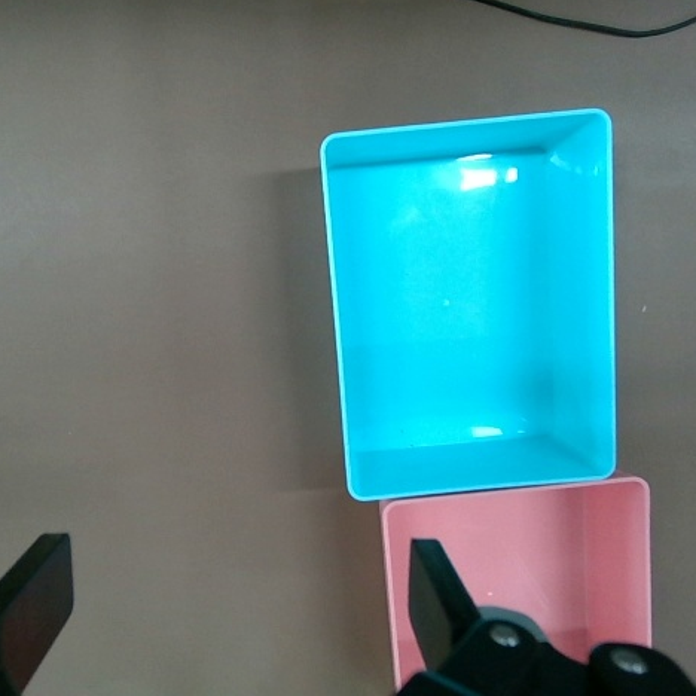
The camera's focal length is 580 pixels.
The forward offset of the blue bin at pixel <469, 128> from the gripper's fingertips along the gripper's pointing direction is 13.6 inches.
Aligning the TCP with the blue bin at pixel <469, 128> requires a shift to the right.
